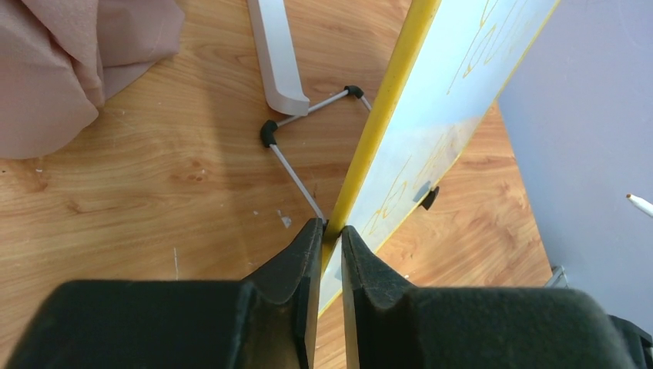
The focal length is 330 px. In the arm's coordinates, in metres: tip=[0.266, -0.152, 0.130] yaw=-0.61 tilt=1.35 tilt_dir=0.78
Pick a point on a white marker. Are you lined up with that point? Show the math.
White marker: pixel (633, 200)
Where the gripper would land if lowered straight down: (222, 264)
Gap right in the picture ≈ 0.258 m
Gap up in the picture ≈ 0.062 m
Picture right, in the arm's axes = (cos(yaw), sin(yaw)) = (cos(-0.61), sin(-0.61)) = (0.820, -0.573)
Picture up, in the arm's axes = (-sin(yaw), cos(yaw)) = (0.573, 0.820)
Move = gap right × picture right + gap up × picture up = 0.258 × (0.820, -0.573) + 0.062 × (0.573, 0.820) = (0.247, -0.097) m
New position = tip + move = (0.266, -0.152) + (0.247, -0.097) = (0.513, -0.249) m
Length of the move = √(0.247² + (-0.097)²) = 0.265 m
Lined up (within 0.02 m)? 0.265 ≥ 0.02, so no
